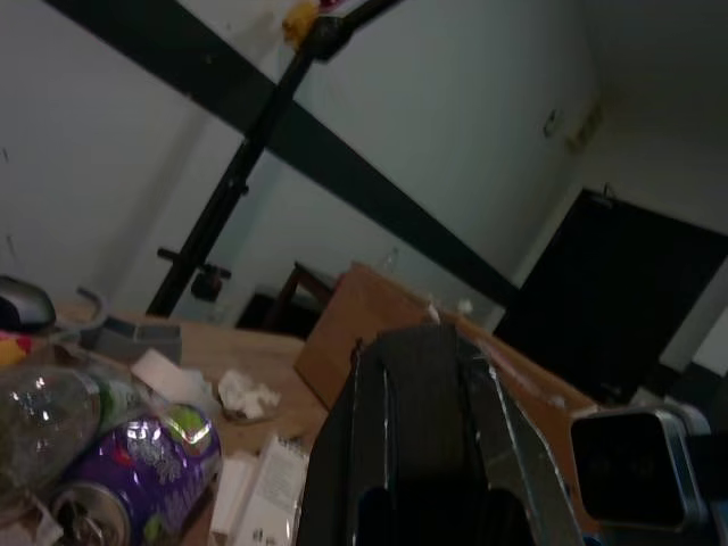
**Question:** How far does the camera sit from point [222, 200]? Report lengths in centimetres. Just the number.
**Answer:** 127

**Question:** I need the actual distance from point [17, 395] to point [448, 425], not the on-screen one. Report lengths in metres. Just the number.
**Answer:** 0.22

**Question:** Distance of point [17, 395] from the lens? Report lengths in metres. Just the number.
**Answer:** 0.20

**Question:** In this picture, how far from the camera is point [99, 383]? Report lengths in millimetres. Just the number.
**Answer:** 253

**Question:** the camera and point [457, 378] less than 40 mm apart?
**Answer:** no

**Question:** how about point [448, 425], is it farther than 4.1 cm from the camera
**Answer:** yes

